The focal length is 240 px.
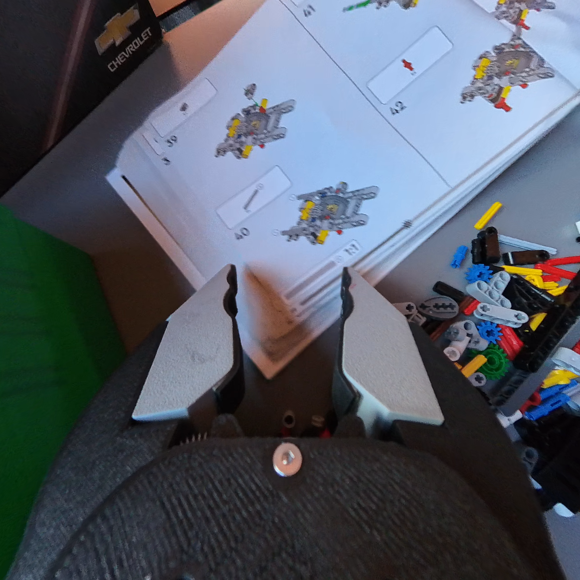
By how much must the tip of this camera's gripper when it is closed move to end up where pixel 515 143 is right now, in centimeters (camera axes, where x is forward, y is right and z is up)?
(0.2, 14.3, 7.8)

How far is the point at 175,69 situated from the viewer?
19.9cm

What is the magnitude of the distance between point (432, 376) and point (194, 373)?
0.070m

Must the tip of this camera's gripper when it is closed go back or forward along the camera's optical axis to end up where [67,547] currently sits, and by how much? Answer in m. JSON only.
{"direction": "back", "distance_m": 0.111}

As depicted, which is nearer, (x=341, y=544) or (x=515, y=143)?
(x=341, y=544)

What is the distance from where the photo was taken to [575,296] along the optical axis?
0.141m

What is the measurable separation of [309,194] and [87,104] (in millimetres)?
191

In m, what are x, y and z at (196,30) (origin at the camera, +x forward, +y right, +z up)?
(0.205, -0.079, 0.218)

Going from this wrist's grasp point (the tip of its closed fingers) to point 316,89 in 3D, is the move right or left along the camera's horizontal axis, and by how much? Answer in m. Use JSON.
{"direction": "right", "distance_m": 0.019}

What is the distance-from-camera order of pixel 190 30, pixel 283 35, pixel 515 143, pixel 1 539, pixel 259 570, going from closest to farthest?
pixel 259 570 < pixel 1 539 < pixel 515 143 < pixel 283 35 < pixel 190 30

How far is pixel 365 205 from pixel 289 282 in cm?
7.3

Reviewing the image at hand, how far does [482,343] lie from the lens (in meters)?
0.143

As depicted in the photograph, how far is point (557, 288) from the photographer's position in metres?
0.152

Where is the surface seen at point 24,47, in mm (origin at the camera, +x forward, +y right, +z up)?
(151, -165, 150)

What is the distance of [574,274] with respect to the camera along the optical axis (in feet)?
0.499

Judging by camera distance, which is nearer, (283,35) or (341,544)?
(341,544)

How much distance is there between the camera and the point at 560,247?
0.160 m

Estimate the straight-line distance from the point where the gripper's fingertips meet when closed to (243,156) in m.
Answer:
0.091

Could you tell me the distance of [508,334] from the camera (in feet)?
0.476

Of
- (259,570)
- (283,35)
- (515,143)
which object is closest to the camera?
(259,570)

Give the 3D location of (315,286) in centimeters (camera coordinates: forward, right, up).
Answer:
(16.1, 1.7, 0.2)

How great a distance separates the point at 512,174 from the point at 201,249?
22.4 cm

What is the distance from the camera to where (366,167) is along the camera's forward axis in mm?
165

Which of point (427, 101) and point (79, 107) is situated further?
point (79, 107)

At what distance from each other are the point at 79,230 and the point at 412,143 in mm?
241

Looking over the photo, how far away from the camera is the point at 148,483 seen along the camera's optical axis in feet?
0.152

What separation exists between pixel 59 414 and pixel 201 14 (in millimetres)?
305
